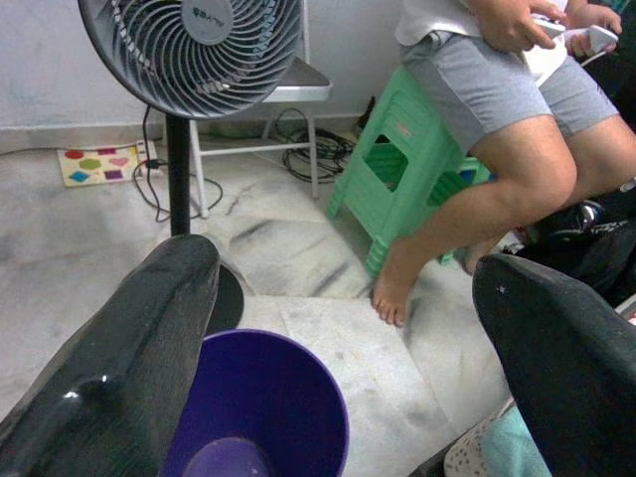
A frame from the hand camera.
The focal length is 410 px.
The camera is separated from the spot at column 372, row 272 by 46.3 inches.
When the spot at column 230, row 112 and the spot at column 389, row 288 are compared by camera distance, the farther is the spot at column 389, row 288.
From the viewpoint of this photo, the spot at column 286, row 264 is 44.7 inches away.
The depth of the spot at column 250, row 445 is 30.1 inches.
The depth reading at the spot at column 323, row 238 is 49.2 inches.
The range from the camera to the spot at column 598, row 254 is 39.8 inches.
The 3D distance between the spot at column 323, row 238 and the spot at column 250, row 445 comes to 25.2 inches.
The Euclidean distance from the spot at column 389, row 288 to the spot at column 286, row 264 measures 11.4 inches.
